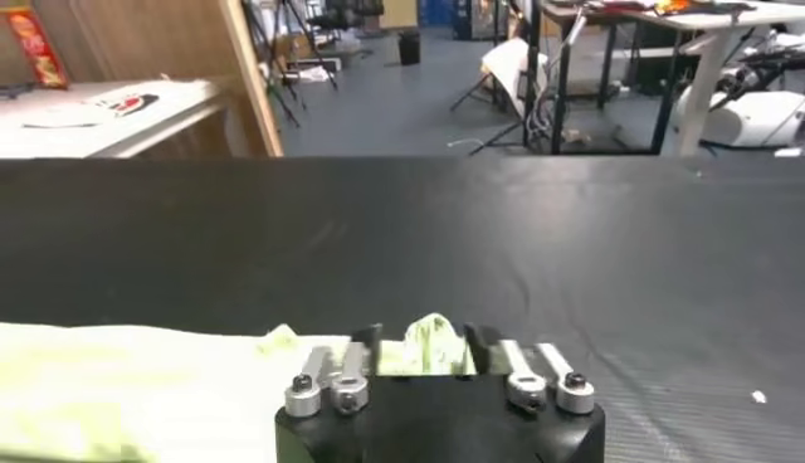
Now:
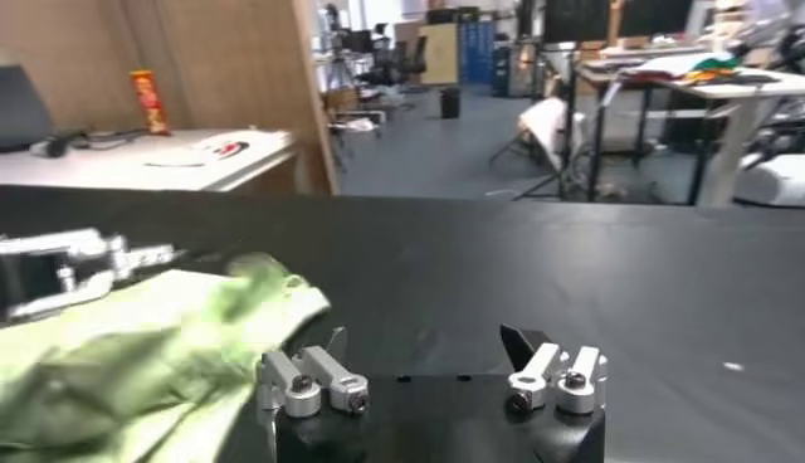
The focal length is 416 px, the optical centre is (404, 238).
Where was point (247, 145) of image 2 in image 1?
[155, 98]
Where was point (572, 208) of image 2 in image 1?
[534, 163]
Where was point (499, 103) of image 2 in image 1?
[461, 47]
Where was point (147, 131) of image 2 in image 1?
[40, 84]
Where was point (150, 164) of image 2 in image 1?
[28, 125]
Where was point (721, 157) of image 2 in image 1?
[687, 98]
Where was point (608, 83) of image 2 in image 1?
[574, 18]
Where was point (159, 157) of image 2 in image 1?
[40, 117]
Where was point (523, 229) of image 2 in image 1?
[475, 194]
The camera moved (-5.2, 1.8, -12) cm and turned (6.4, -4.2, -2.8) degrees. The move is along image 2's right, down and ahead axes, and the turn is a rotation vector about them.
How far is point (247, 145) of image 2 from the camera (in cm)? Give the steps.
Same point in image 1: (155, 98)
Lens distortion: small
With the camera's turn undone = (155, 98) rotated by (-6.4, 4.2, 2.8) degrees = (207, 142)
Parallax in x = 207 - 247 = -40 px
Pixels from centre = 207 - 404 = -197 px
Depth = (focal length * move right - pixels from centre * move ahead) / parallax = (416 * (-5.2) - (-197) * (-12)) / (-40) = (-2163.2 - 2364) / (-40) = -4527.2 / (-40) = 113.2 cm
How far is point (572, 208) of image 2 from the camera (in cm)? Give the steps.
Same point in image 1: (534, 163)
Lens distortion: small
With the camera's turn undone = (534, 163) rotated by (-6.4, 4.2, 2.8) degrees = (569, 216)
Parallax in y = 216 - 208 = 8 px, too small to triangulate
Depth: about 59.2 cm
